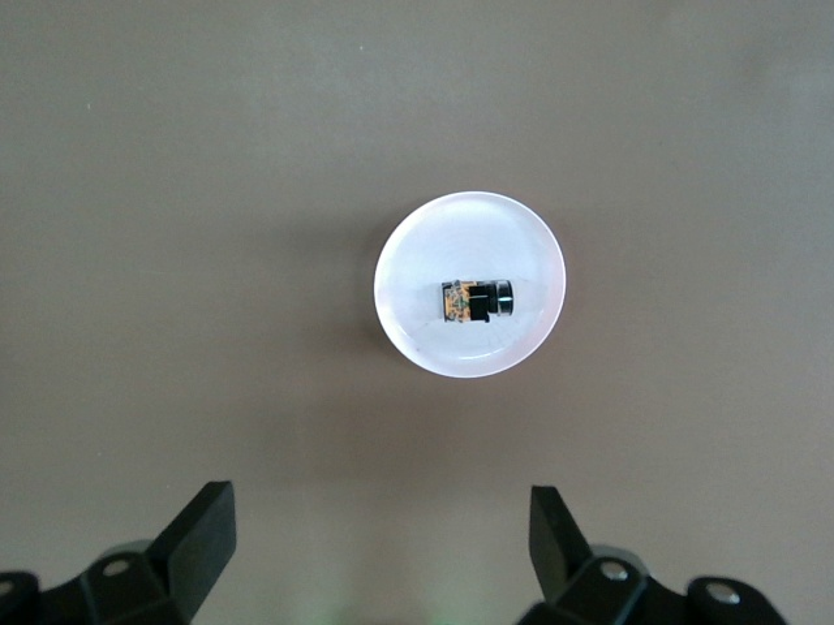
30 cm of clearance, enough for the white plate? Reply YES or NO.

YES

